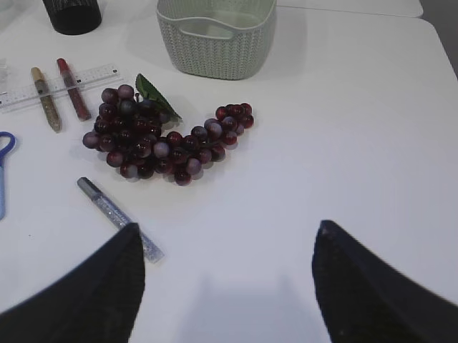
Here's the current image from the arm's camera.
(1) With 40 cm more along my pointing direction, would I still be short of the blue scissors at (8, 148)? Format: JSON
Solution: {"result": false}
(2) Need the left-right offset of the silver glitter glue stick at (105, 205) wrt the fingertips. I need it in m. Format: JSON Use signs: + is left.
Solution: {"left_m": 0.122}
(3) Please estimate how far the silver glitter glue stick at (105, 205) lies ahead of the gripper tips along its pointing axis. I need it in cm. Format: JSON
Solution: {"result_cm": 21.4}
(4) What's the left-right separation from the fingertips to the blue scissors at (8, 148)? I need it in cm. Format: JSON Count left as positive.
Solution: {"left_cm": 25.1}
